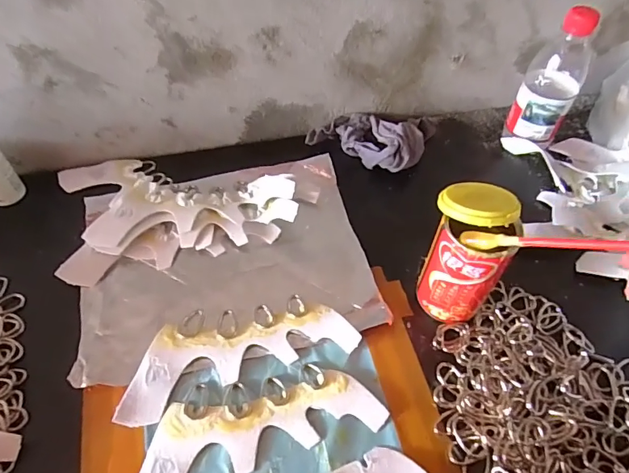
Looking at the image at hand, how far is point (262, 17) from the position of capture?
1.583 feet

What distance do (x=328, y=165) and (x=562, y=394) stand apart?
0.344 meters

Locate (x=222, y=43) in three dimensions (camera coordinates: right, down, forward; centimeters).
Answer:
(-10.1, -21.0, 49.3)

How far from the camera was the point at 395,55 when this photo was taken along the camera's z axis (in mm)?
558

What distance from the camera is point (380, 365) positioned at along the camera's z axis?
0.422 meters

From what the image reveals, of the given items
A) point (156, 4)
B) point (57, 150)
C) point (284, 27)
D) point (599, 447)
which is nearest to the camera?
point (599, 447)

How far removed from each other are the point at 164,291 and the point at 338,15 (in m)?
0.352

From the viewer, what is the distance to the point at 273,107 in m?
0.575

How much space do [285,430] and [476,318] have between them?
211 mm

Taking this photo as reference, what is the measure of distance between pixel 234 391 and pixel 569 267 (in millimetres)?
374

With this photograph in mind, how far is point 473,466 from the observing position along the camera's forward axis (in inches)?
14.49

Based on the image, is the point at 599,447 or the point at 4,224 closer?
the point at 599,447

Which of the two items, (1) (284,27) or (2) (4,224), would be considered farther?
(2) (4,224)

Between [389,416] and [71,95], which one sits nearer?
[389,416]

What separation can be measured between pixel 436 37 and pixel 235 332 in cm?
41.7

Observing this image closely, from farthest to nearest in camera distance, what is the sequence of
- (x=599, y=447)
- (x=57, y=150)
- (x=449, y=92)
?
(x=449, y=92) > (x=57, y=150) > (x=599, y=447)

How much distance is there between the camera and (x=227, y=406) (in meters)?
0.393

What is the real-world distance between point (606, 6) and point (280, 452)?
63.5 centimetres

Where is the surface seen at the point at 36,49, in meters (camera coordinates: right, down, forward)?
(-0.281, -0.189, 0.457)

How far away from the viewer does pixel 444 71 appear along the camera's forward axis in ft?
1.933

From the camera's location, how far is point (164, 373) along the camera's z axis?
40.7cm

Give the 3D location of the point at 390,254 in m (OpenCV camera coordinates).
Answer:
(0.083, 0.020, 0.496)

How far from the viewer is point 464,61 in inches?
22.79
